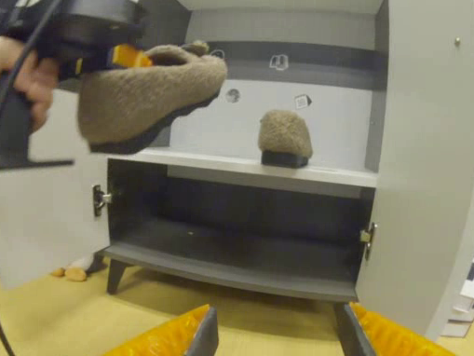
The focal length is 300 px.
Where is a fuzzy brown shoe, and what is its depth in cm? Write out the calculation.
Location: (287, 150)
Edges: (259, 138), (309, 138)
Size in the image = 309 - 259 = 50 px
Actual size: about 6.9 cm
Depth = focal length * actual size / size in the image = 300 * 6.9 / 50 = 41.4 cm
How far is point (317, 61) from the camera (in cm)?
65.1
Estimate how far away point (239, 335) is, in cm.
43.7
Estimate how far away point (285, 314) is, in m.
0.511
